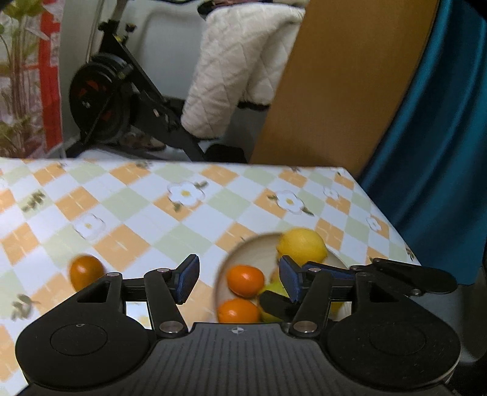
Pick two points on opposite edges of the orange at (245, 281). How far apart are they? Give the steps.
Physical size ≈ 3.9 cm
Edge pixels: (227, 281), (264, 281)
Size in the image = 264 - 227 = 37 px
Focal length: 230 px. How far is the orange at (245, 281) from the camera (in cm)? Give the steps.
Distance from the camera = focal length × physical size / size in the image = 230 × 3.9 / 37 = 24.2 cm
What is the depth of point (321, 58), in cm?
42.5
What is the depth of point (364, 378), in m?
0.034
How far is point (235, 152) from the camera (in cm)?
124.6
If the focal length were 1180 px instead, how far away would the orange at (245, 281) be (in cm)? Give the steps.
Distance from the camera = focal length × physical size / size in the image = 1180 × 3.9 / 37 = 124.4 cm
